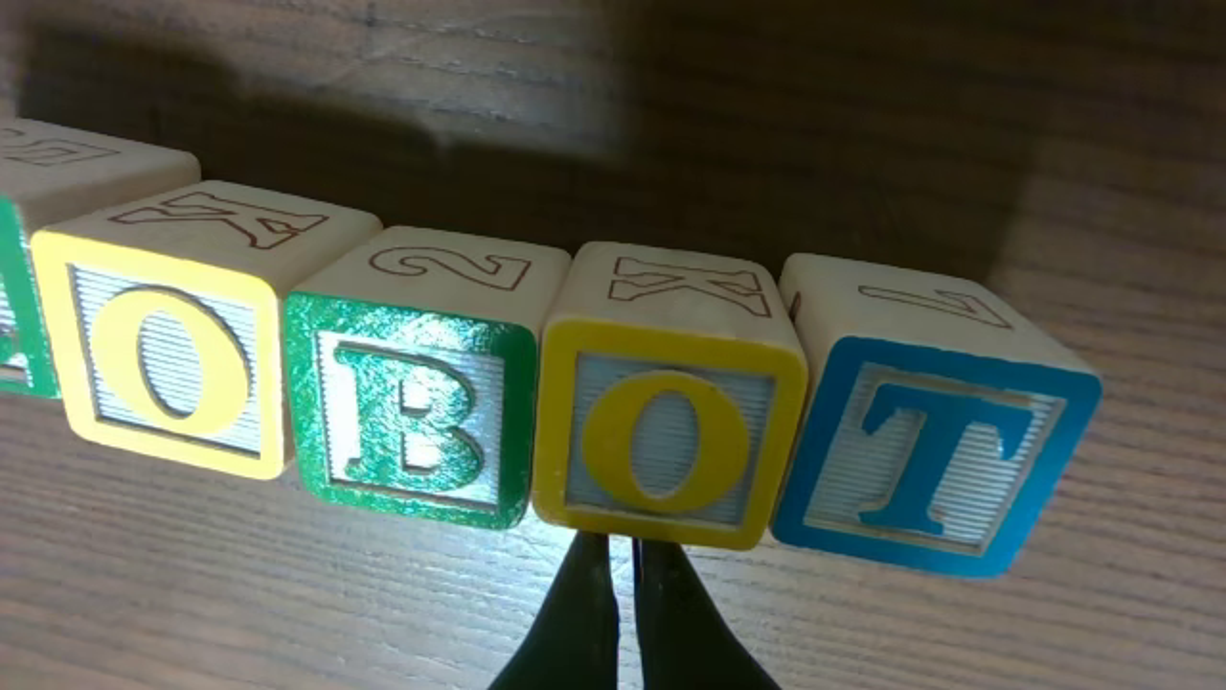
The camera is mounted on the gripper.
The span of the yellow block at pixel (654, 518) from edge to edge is 1.1 in.
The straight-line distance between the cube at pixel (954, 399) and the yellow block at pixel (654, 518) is 1.5 in.
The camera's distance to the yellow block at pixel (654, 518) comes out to 3.0 in.
